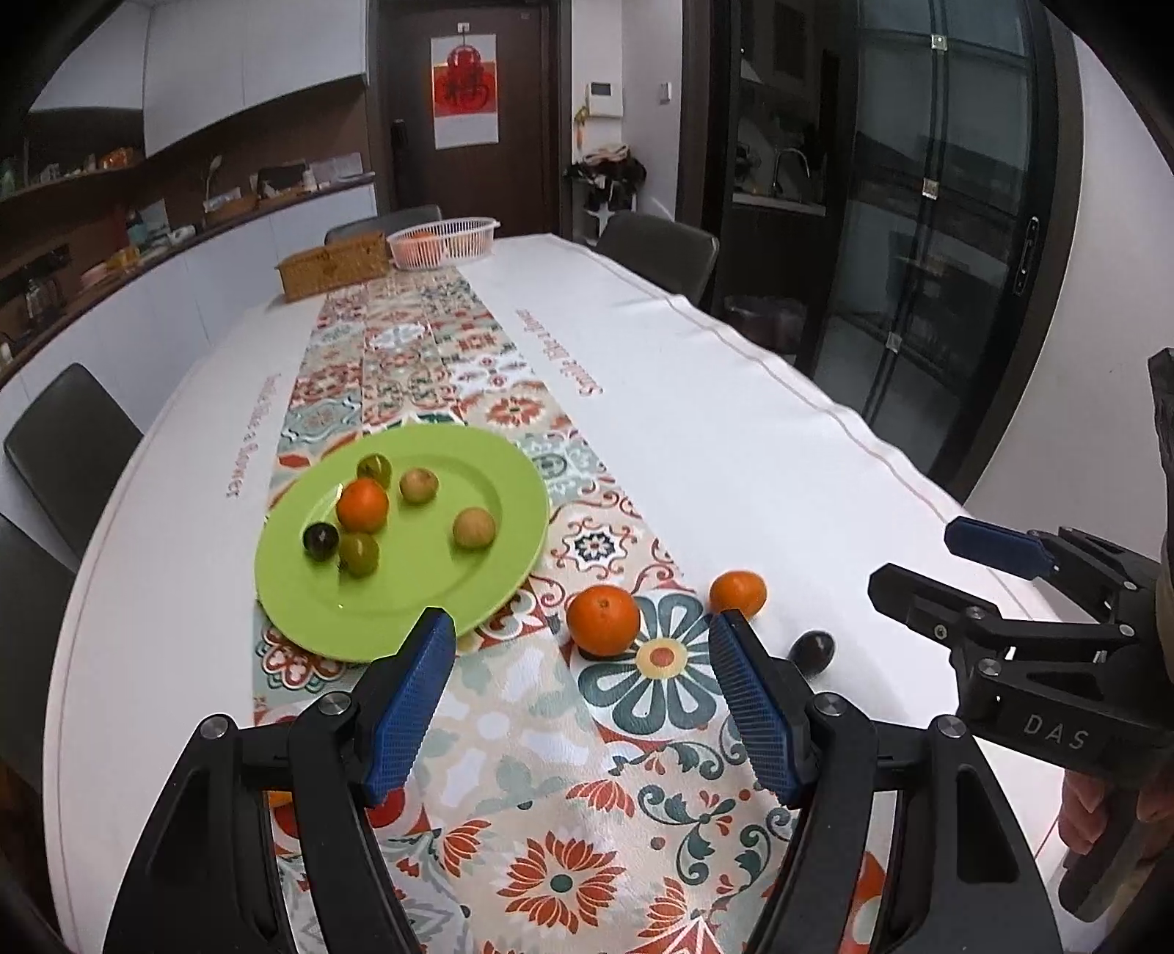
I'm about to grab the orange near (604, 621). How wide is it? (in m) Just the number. 0.039
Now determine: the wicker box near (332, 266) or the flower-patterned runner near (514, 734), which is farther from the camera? wicker box
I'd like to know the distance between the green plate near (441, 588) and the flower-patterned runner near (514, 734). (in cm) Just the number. 10.3
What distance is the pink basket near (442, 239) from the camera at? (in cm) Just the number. 82.6
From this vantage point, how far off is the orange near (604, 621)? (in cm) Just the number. 22.5
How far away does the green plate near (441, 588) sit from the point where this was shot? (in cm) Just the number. 26.8
